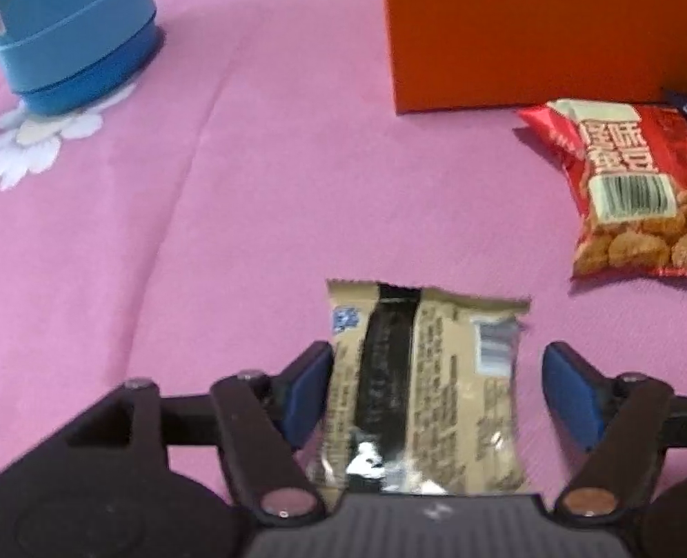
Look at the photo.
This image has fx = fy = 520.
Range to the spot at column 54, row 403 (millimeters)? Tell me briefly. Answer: The spot at column 54, row 403 sits 177 mm from the camera.
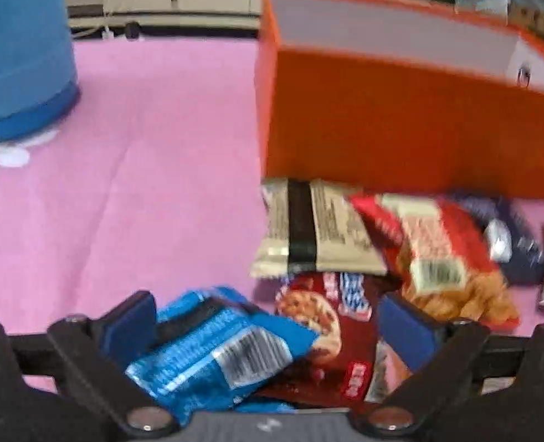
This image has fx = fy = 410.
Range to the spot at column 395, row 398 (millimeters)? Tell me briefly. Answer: The spot at column 395, row 398 sits 68 mm from the camera.
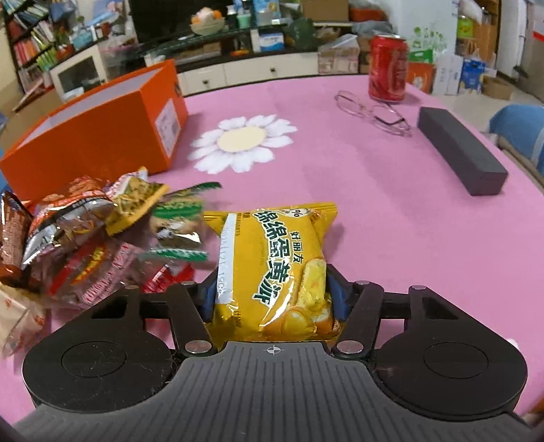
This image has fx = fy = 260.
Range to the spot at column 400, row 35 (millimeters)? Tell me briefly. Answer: The spot at column 400, row 35 sits 1157 mm from the camera.
